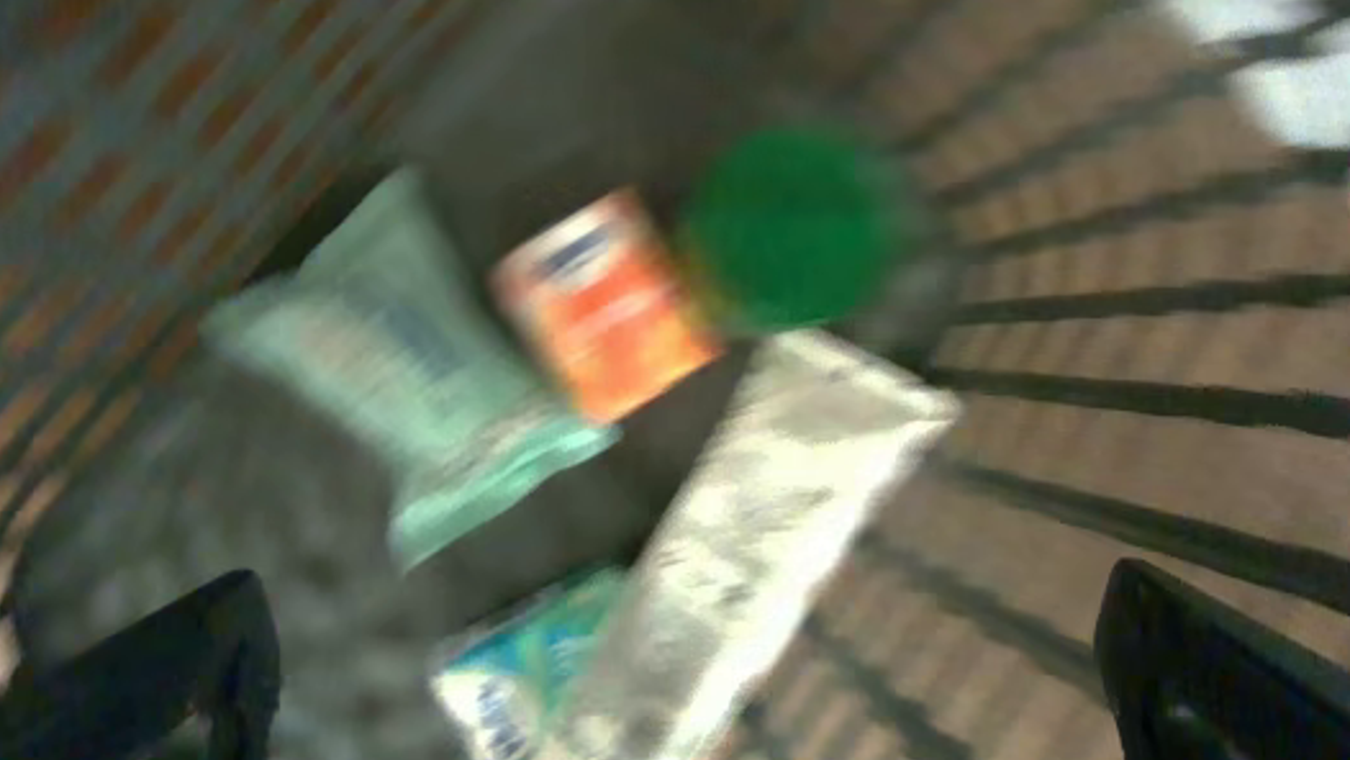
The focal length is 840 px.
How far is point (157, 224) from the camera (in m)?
0.24
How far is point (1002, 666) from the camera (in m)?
0.21
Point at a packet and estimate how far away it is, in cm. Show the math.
Pixel: (825, 435)
Edges: (654, 534), (801, 618)
Size in pixels = sqrt((801 - 654)^2 + (618 - 534)^2) = 169 px
Physical size: about 5.9 cm
Distance = focal length * physical size / size in pixels = 840 * 5.9 / 169 = 29.3 cm
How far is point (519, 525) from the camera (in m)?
0.33
